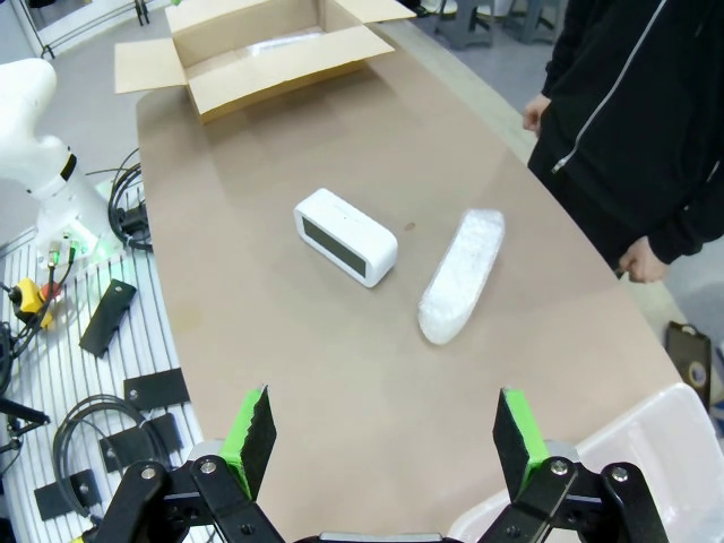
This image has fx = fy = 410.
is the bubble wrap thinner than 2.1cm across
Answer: nope
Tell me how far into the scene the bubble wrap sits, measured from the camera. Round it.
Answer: 43cm
